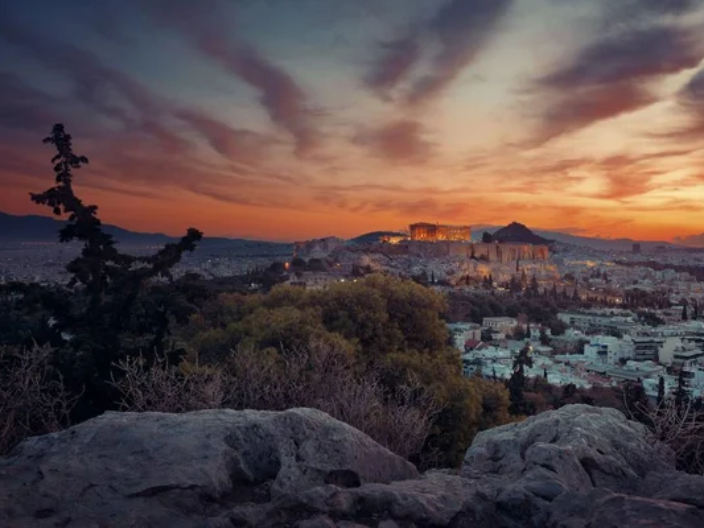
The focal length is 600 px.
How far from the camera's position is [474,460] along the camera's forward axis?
4178 mm

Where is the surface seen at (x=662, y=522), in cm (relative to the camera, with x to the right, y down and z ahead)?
(128, 106, 248)

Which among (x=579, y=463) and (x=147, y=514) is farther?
(x=579, y=463)

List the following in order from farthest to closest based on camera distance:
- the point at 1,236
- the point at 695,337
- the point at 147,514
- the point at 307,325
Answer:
the point at 1,236 → the point at 695,337 → the point at 307,325 → the point at 147,514

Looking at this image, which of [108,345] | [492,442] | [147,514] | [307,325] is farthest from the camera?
[307,325]

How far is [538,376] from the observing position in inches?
1320

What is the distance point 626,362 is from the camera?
4348 centimetres

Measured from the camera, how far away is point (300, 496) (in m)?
3.04

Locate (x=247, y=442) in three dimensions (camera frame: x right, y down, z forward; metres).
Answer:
(-0.66, 1.14, 3.83)

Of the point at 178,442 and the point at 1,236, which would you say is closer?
the point at 178,442

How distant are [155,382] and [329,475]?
3497 mm

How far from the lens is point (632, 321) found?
66.0 metres

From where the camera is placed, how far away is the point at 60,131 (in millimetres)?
9467

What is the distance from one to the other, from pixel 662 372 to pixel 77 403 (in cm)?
3820

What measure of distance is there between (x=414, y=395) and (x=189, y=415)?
6.04m

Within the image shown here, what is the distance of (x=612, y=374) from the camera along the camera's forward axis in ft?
122

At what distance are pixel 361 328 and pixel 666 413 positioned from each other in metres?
8.42

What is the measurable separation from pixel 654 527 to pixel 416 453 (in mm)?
4060

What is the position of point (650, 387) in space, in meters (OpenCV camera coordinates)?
(15.74, 6.52, 31.82)

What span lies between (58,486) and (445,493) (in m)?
2.04

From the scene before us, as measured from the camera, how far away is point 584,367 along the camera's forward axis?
39.9 m

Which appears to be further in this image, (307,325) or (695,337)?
(695,337)

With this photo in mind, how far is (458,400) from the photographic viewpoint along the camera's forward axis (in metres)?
10.2
